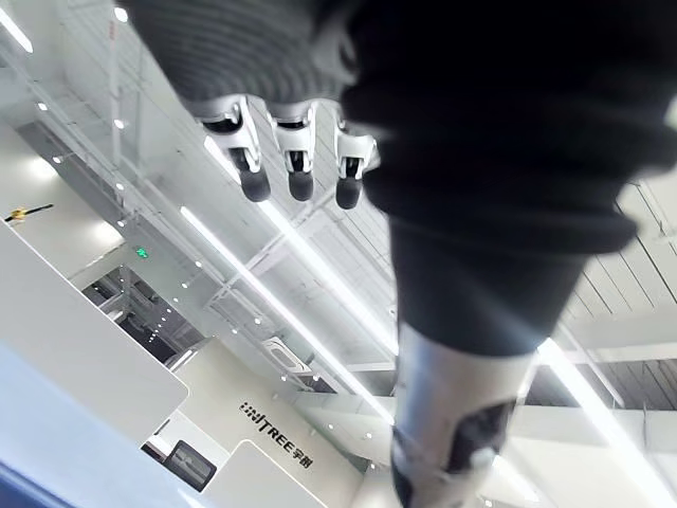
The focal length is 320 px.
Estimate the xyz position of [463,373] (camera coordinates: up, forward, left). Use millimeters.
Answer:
(-21, 62, -22)

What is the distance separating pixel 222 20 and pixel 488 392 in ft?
0.27

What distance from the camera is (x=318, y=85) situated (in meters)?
0.07

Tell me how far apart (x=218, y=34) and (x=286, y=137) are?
0.295 feet

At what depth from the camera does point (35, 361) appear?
2.592 ft

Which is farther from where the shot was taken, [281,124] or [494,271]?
[281,124]

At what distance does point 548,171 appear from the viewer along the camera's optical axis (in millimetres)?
48

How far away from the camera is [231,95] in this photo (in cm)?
8.4

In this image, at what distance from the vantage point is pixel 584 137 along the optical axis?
48 millimetres

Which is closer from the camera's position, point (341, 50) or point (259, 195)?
point (341, 50)

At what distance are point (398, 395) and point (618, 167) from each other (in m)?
0.06

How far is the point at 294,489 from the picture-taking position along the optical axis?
1.07 m

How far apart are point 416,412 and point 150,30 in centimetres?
9.2

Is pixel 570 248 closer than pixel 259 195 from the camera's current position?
Yes

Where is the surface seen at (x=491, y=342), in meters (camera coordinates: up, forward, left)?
(-0.014, 0.058, -0.026)

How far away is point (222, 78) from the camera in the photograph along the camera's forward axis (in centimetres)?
7.5

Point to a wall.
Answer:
[216, 386]

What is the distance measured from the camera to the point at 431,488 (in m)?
0.07
